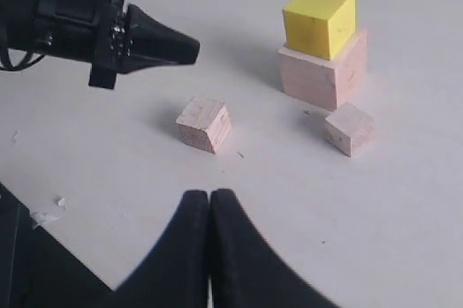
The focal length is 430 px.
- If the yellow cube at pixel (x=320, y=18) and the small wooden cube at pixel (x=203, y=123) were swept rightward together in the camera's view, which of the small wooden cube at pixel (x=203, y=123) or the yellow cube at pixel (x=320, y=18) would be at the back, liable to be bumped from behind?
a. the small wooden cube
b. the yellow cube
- a
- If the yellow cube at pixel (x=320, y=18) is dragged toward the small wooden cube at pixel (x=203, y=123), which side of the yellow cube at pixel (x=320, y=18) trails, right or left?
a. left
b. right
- b
